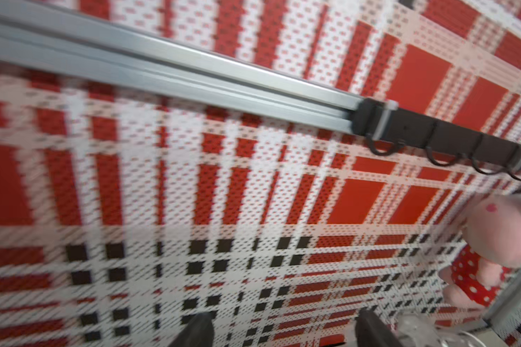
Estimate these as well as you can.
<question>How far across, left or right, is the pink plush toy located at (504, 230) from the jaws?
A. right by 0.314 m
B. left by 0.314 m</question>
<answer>A</answer>
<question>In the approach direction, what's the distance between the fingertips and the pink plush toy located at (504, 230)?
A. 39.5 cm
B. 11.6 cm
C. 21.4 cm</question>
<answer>C</answer>
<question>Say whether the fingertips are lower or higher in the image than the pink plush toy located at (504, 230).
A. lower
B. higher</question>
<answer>A</answer>
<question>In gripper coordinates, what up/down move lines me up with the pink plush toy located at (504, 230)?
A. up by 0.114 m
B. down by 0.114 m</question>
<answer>B</answer>
